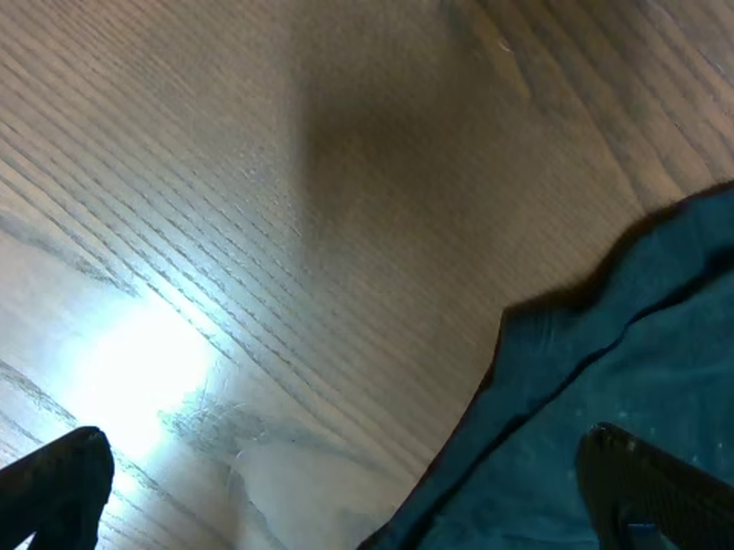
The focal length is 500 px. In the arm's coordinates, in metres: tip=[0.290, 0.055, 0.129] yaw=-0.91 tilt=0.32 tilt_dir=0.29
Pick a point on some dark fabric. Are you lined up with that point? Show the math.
Dark fabric: at (690, 359)
Where the gripper would land: (309, 299)
Offset right in the picture ≈ 0.198 m
Offset up in the picture ≈ -0.034 m
Picture right, in the arm's axes = (cos(yaw), sin(yaw)) = (cos(-0.91), sin(-0.91)) = (0.614, -0.790)
Picture up, in the arm's axes = (-sin(yaw), cos(yaw)) = (0.790, 0.614)
Move = offset right × picture right + offset up × picture up = 0.198 × (0.614, -0.790) + (-0.034) × (0.790, 0.614) = (0.095, -0.177) m
New position = tip + move = (0.290, 0.055) + (0.095, -0.177) = (0.385, -0.122) m
Length of the move = √(0.095² + (-0.177)²) = 0.201 m
Lined up (within 0.02 m)? 0.201 ≥ 0.02, so no
